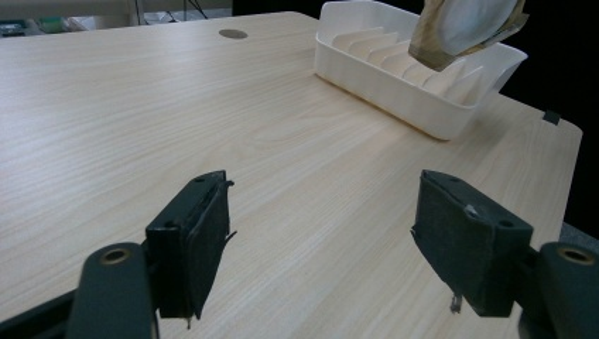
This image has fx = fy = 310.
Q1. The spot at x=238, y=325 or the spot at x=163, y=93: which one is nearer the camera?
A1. spot at x=238, y=325

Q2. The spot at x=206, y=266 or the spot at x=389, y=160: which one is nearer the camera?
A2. spot at x=206, y=266

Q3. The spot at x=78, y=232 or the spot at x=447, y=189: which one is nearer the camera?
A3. spot at x=447, y=189

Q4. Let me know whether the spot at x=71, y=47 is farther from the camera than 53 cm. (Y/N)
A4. N.

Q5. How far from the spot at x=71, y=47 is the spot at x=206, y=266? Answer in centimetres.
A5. 45.0

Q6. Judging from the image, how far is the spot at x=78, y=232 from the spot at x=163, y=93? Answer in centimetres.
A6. 19.0

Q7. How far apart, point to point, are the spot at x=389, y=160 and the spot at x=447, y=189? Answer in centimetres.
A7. 23.4

